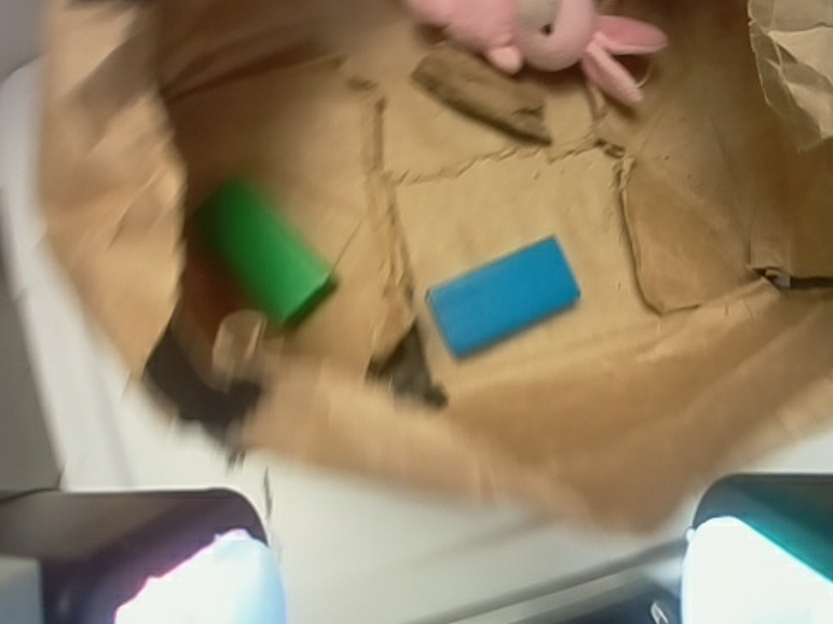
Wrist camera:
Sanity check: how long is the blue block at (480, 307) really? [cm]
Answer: 6.2
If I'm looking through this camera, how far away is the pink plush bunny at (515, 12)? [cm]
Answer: 22.7
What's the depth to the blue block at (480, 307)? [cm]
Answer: 24.3
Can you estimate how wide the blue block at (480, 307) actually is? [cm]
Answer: 3.2
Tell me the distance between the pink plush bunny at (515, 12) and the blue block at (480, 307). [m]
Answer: 0.122
